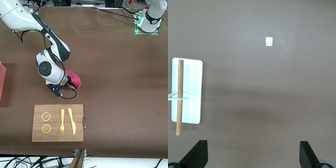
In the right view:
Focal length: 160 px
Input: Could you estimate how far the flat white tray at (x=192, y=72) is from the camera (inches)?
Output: 22.9
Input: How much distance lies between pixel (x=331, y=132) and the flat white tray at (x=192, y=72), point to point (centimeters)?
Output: 57.7
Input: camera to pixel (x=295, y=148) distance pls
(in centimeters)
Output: 61.0
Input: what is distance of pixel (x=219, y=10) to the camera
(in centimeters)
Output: 55.1
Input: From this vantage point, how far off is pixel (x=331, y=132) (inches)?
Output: 23.3
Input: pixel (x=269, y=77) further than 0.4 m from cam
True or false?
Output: true
